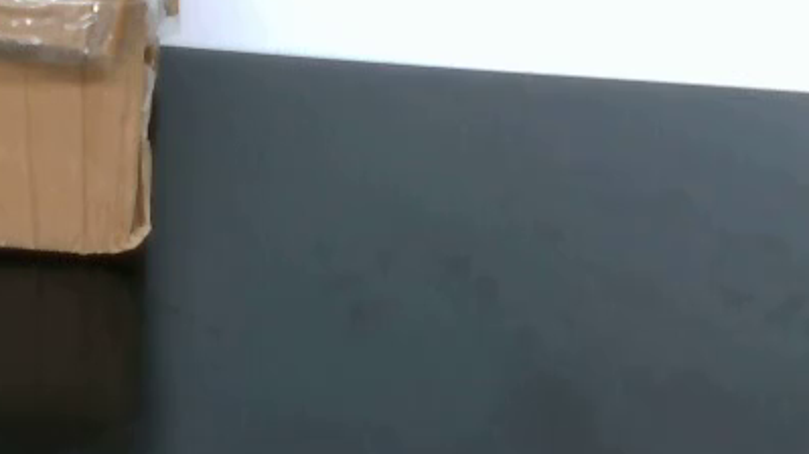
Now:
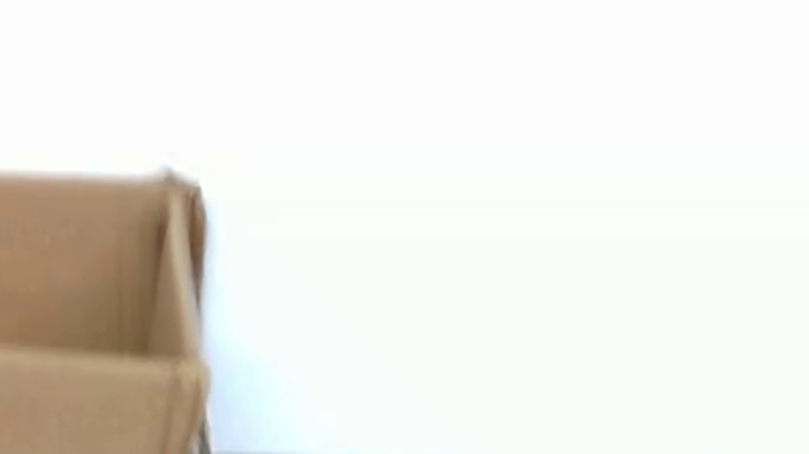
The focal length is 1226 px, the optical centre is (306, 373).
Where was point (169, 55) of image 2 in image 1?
out of view
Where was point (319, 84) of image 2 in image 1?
out of view
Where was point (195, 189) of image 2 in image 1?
out of view
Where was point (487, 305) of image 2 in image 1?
out of view
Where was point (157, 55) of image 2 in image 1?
out of view
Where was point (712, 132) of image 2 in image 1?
out of view
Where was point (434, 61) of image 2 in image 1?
out of view
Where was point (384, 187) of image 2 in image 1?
out of view
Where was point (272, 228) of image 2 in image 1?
out of view
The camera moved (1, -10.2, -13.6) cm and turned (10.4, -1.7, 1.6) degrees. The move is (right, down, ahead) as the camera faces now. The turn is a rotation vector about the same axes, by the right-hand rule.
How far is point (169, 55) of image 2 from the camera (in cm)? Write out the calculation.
Match in image 1: out of view, so can't triangulate
Depth by eye ≈ 65.3 cm
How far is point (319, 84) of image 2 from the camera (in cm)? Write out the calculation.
Match in image 1: out of view, so can't triangulate
Depth by eye ≈ 66.2 cm
